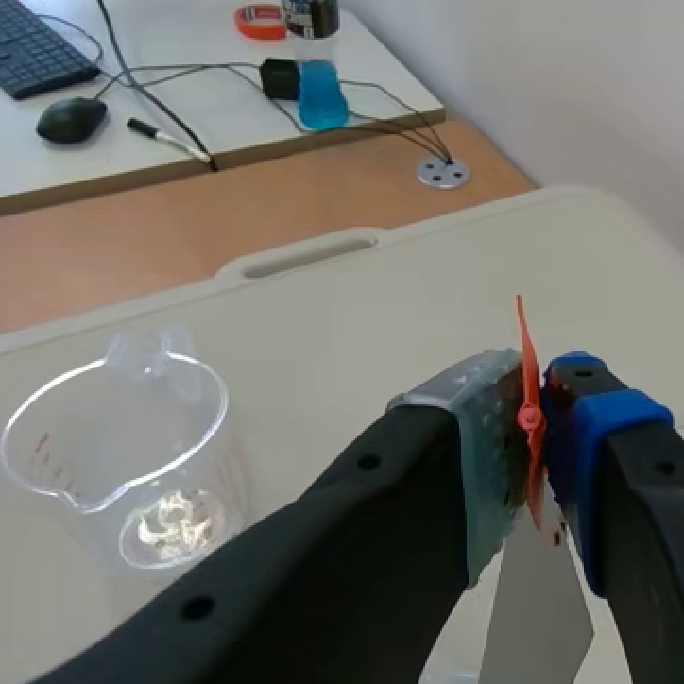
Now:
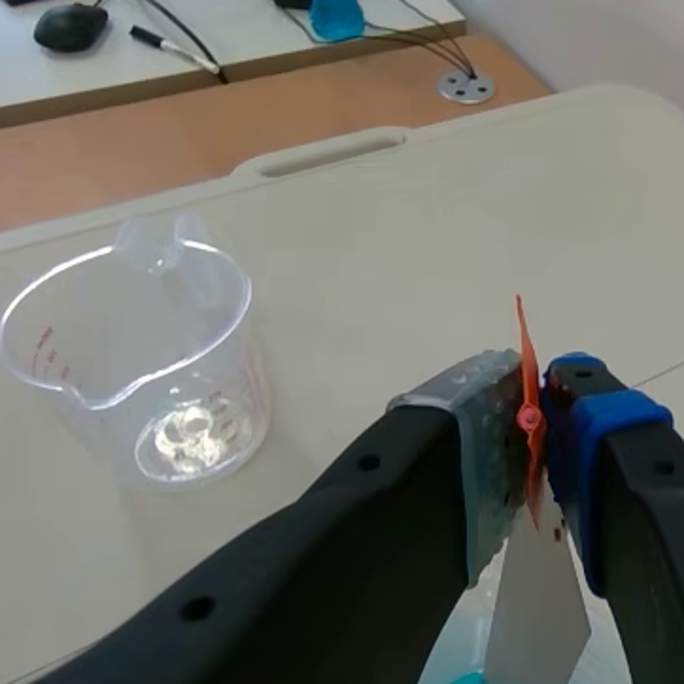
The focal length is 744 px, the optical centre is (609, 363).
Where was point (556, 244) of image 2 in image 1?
[513, 339]
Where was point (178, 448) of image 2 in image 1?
[159, 538]
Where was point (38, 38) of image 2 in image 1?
[40, 131]
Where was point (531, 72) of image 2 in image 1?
[506, 158]
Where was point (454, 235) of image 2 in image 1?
[419, 331]
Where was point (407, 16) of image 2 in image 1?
[388, 105]
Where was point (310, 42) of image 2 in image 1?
[297, 131]
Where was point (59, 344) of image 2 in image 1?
[54, 448]
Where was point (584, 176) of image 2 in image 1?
[541, 273]
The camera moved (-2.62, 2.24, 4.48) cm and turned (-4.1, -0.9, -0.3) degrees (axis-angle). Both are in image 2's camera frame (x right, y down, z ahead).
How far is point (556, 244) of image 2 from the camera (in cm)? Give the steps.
In image 1: (513, 339)
Lens distortion: small
Corrected for the turn = (513, 339) rotated by (4.1, 0.9, 0.3) degrees = (525, 285)
Disparity in y = 285 − 244 = 41 px
Pixels from centre = 285 − 363 = -78 px
Depth = (focal length × move down − pixels from centre × move ahead) / disparity = (744 × 2.24 − (-78) × 4.48) / 41 = (1666.56 − (-349.44)) / 41 = 2016 / 41 = 49.2 cm
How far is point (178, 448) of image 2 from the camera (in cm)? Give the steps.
In image 1: (159, 538)
Lens distortion: too large to triangulate
Depth ≈ 31.6 cm
